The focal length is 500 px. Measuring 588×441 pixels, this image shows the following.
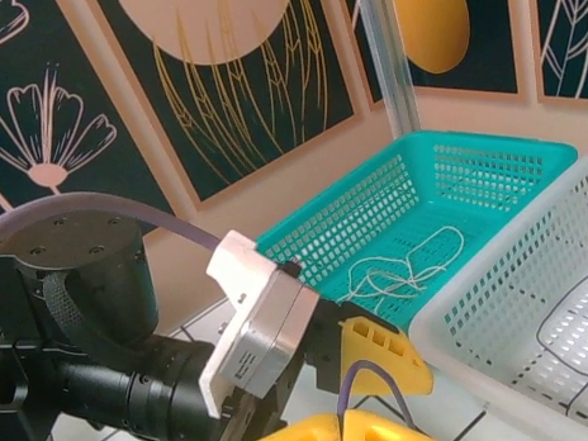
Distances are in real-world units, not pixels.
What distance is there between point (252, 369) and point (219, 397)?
0.111 ft

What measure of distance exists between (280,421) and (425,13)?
0.69 m

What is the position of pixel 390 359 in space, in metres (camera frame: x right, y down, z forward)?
(0.056, 0.080, 0.280)

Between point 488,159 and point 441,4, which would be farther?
point 441,4

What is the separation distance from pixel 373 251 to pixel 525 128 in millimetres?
293

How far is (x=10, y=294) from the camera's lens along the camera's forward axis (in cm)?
24.3

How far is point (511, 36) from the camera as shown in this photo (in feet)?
2.18

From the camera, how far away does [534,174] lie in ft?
1.94

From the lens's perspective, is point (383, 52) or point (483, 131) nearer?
point (483, 131)

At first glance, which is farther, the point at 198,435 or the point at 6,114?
the point at 6,114

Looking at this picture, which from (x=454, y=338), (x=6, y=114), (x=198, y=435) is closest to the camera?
(x=198, y=435)

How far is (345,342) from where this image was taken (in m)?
0.29

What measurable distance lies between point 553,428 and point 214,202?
0.59 meters

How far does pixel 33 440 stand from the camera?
0.27m

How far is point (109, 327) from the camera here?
24.5cm

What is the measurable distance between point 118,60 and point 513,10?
1.683 feet

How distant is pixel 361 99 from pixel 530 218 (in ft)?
1.53

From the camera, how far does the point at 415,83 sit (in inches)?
34.22

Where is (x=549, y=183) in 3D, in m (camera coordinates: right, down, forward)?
(0.268, -0.040, 0.508)

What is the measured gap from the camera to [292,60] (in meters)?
0.79

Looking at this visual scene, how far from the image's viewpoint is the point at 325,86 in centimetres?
83.4

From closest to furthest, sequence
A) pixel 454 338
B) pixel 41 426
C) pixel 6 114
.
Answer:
pixel 41 426, pixel 454 338, pixel 6 114

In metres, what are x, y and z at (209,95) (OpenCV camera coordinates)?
(-0.119, -0.178, 0.743)
